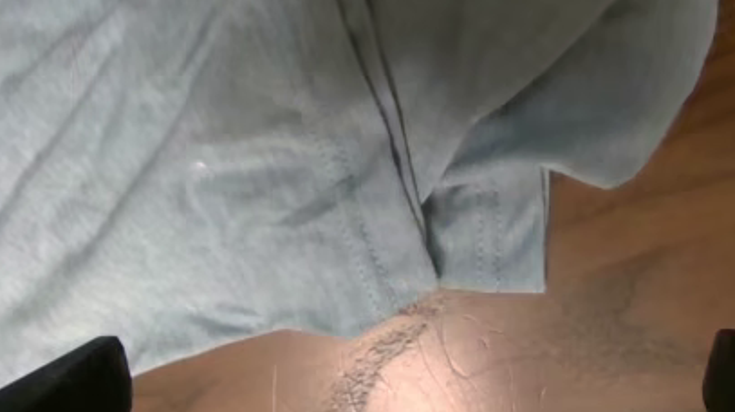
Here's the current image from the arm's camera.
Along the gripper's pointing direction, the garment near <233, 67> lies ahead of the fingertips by 0.114 metres.
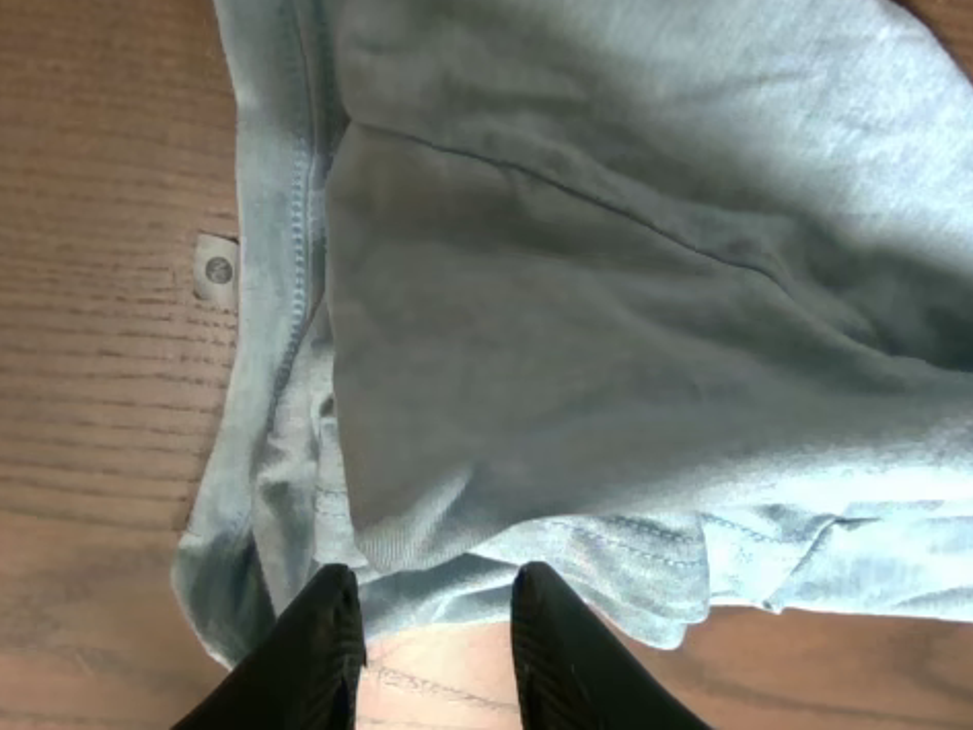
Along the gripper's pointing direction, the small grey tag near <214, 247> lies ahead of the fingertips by 0.081 metres.
